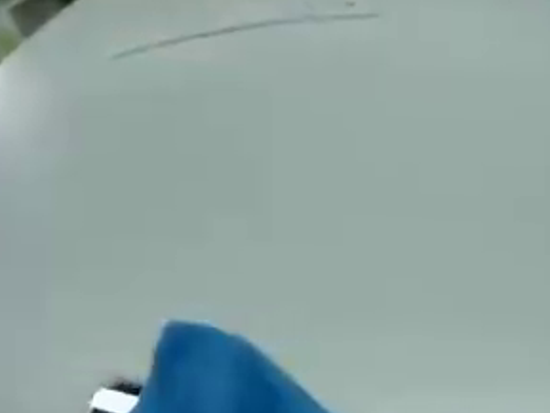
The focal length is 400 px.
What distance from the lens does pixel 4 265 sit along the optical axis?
22.9 cm

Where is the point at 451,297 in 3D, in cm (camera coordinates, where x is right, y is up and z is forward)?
(7.5, -3.4, 15.4)

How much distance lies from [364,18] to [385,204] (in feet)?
0.810

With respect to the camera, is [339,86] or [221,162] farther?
[339,86]

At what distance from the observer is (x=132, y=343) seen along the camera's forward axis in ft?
0.549

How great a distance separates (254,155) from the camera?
240mm

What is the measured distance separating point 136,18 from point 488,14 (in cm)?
47.8

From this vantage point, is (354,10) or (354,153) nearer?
(354,153)

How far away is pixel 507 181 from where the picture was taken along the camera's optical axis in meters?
0.190

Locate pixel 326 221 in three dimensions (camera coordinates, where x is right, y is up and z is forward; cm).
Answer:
(2.5, -0.7, 19.4)

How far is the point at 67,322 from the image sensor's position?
183 millimetres

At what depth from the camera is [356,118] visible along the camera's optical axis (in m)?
0.245

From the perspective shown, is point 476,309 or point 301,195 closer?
point 476,309

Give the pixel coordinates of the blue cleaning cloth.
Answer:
(214, 406)

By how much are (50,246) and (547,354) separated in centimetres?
27.7

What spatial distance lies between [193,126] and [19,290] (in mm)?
161

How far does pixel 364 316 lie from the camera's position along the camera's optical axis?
15.6 centimetres

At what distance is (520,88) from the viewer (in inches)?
9.60
